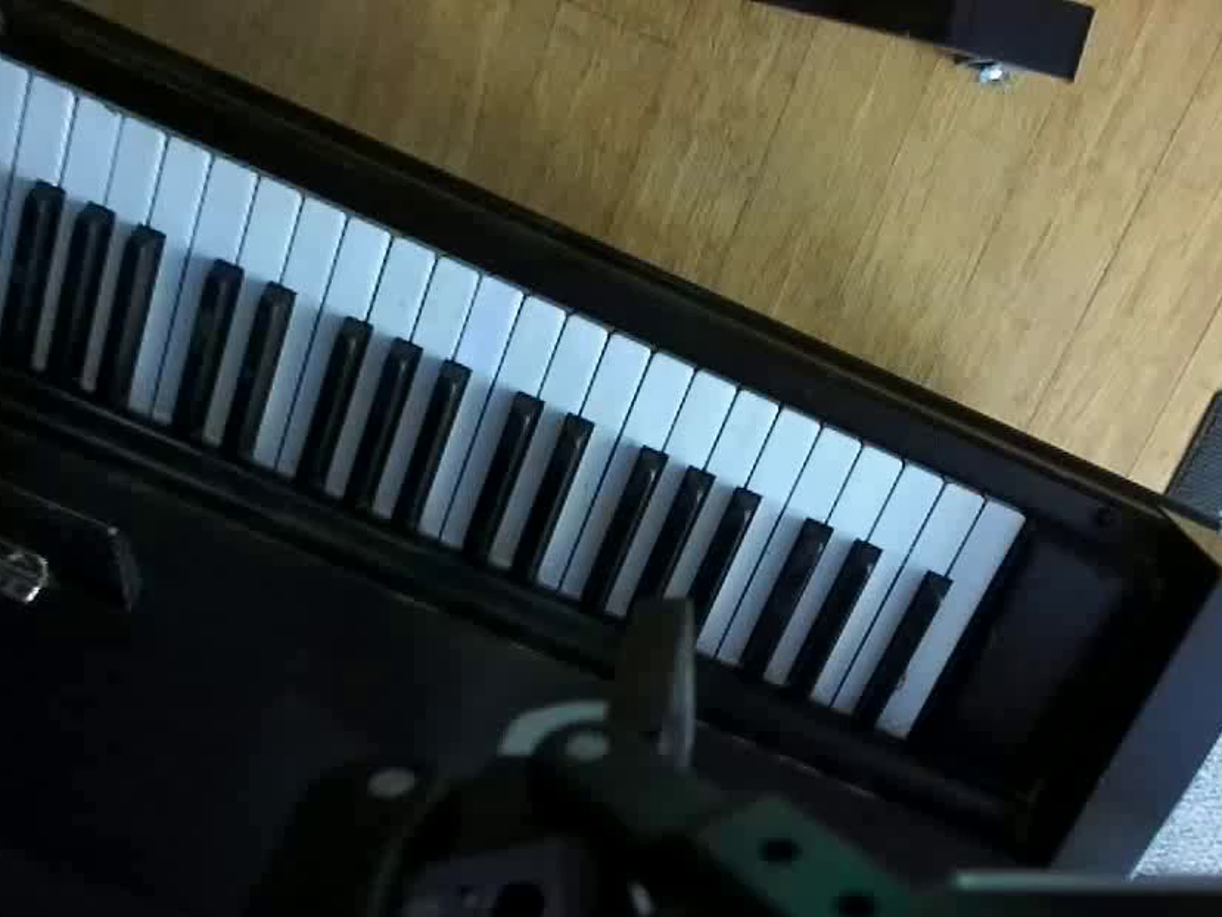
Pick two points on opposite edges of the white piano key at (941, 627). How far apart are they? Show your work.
Physical size ~ 14.3 cm
Edges: (886, 731), (1007, 507)
Apparent size = sqrt((1007 - 886)**2 + (731 - 507)**2) = 255 px
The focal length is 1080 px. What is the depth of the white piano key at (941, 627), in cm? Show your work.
Distance = focal length * physical size / apparent size = 1080 * 14.3 / 255 = 60.6 cm
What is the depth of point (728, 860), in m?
0.09
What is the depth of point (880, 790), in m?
0.58
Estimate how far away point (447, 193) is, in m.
0.56
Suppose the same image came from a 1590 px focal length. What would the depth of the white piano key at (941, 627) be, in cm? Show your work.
Distance = focal length * physical size / apparent size = 1590 * 14.3 / 255 = 89.2 cm
